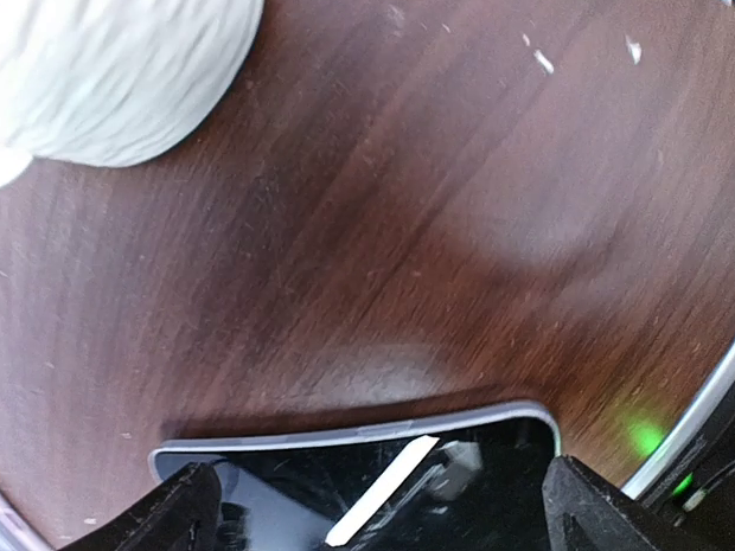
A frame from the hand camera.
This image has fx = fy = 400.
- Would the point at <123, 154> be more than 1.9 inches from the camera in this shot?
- yep
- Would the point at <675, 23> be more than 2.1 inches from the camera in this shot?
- yep
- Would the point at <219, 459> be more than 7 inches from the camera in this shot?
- nope
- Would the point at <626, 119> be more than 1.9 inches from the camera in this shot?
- yep
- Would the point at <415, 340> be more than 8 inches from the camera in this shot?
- nope
